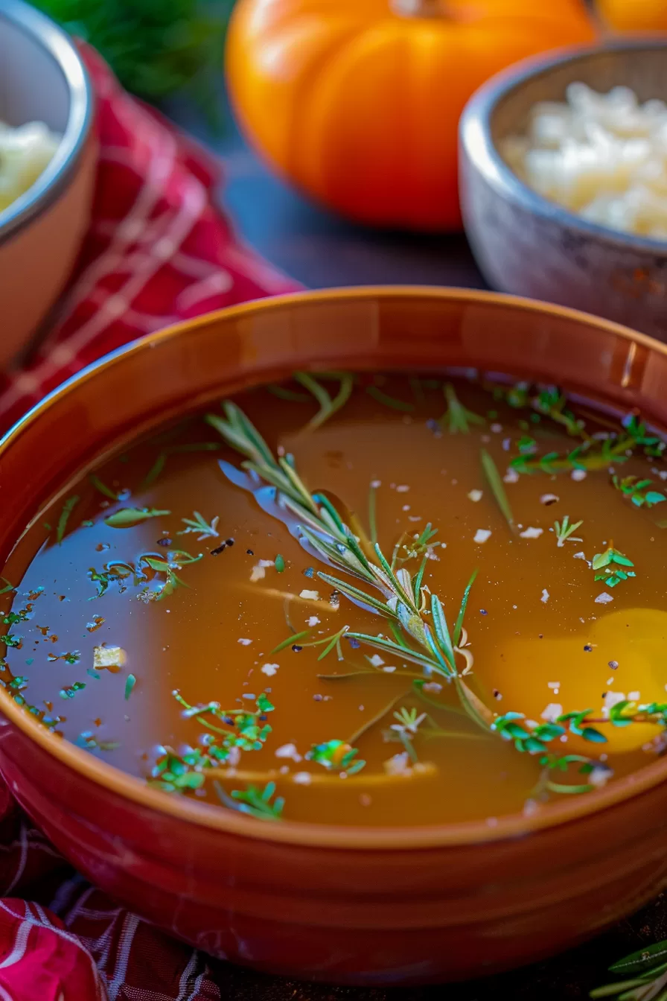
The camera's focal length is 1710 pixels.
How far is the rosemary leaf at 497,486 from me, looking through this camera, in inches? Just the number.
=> 15.1
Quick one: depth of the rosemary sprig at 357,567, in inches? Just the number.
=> 14.1
